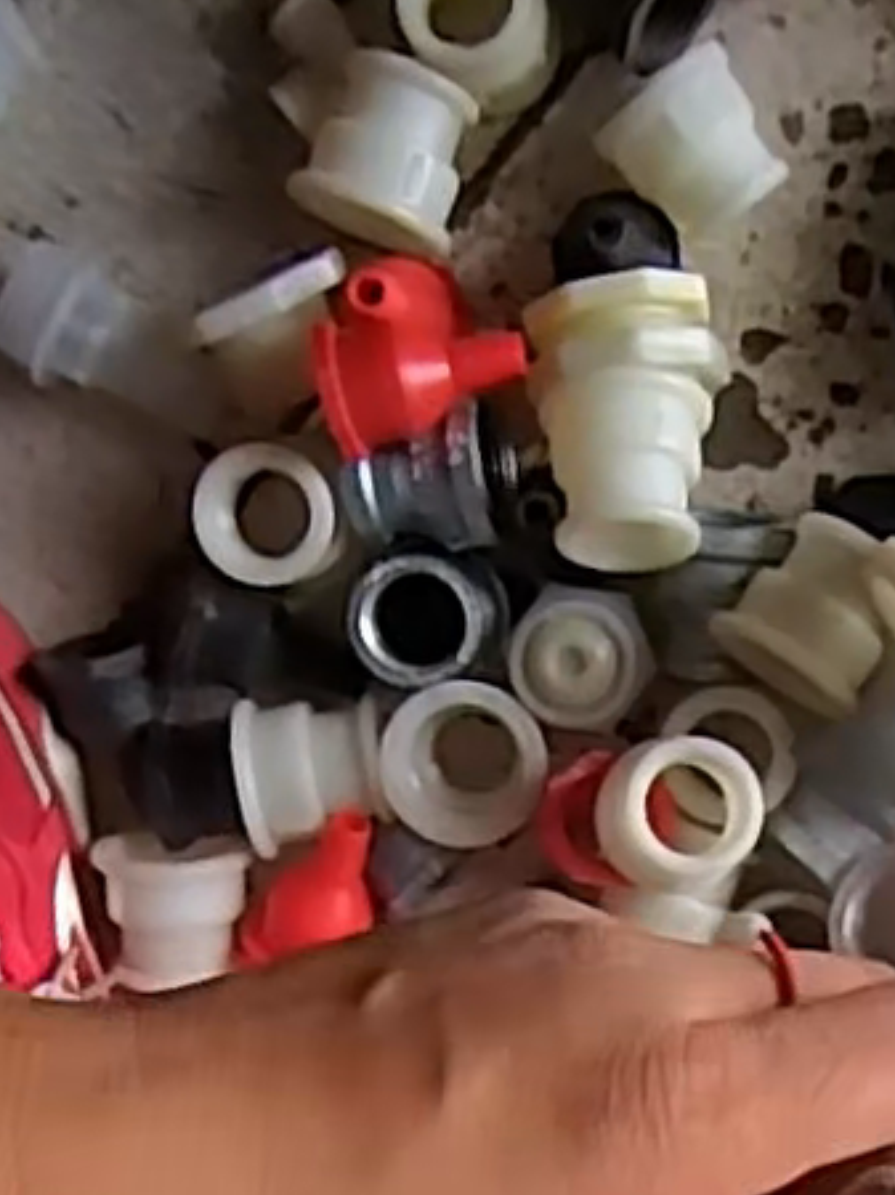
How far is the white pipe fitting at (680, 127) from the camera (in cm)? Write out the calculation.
Edges: (646, 79), (746, 218)
Physical size: about 4.4 cm
Size in the image = sqrt((746 - 646)^2 + (218 - 79)^2) = 171 px
Focal length: about 1670 px
Distance from the camera = focal length * physical size / size in the image = 1670 * 4.4 / 171 = 43.0 cm
